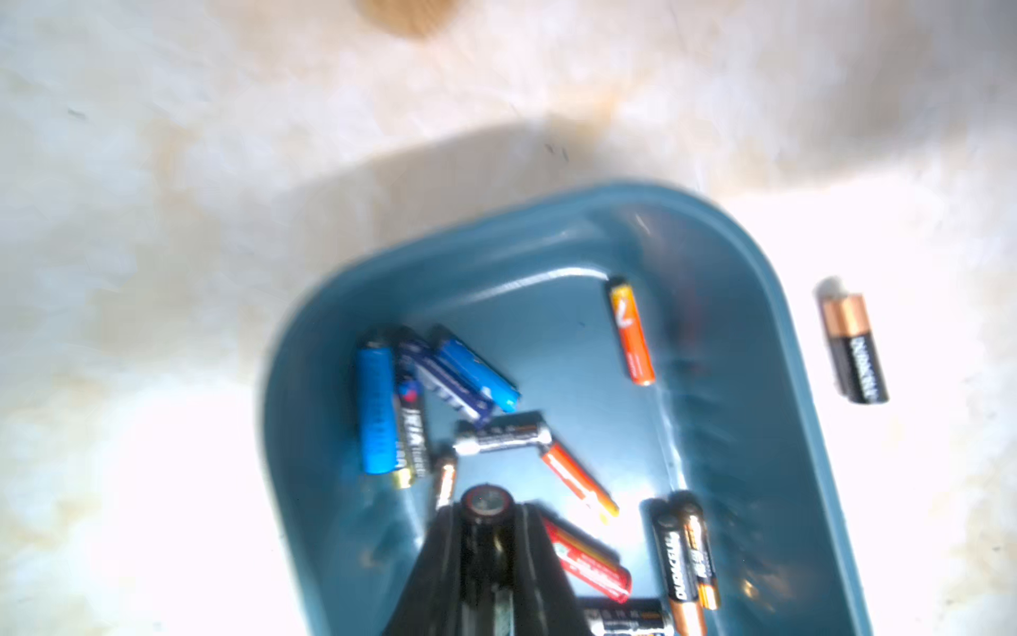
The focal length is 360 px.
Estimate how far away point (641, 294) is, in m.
0.17
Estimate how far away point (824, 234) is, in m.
0.17
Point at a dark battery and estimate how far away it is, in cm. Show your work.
Pixel: (499, 435)
Endpoints: (455, 440), (548, 427)
Apparent size = sqrt((548 - 455)**2 + (440 - 427)**2) = 94 px
Actual size ~ 4.3 cm
Distance = focal length * actual size / apparent size = 360 * 4.3 / 94 = 16.5 cm
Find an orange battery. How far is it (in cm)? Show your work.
Pixel: (623, 299)
Endpoints: (618, 284), (645, 385)
Apparent size = sqrt((645 - 618)**2 + (385 - 284)**2) = 105 px
Actual size ~ 4.5 cm
Distance = focal length * actual size / apparent size = 360 * 4.5 / 105 = 15.4 cm
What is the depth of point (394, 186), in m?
0.17
